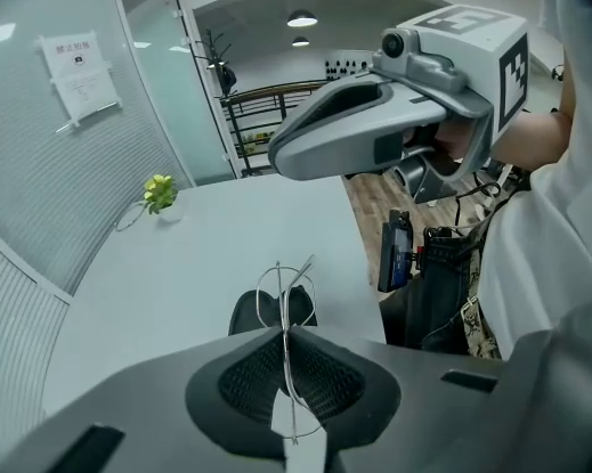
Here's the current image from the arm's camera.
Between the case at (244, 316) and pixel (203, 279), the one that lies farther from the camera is pixel (203, 279).
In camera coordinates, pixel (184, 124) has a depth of 123.6 centimetres.
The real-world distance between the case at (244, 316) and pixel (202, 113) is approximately 198.9 centimetres.
